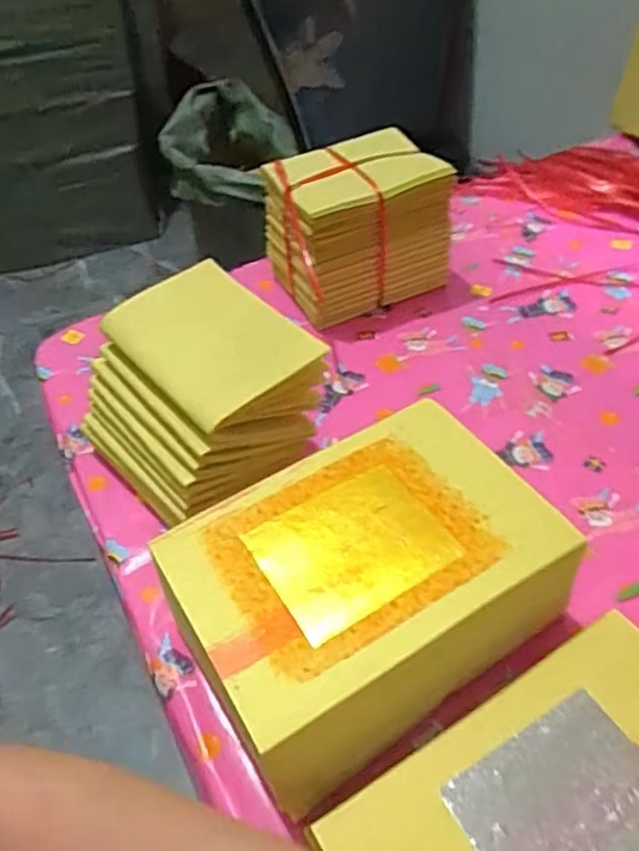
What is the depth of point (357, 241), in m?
0.666
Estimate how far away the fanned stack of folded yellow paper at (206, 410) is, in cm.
54.9
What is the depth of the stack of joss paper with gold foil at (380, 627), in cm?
45.3
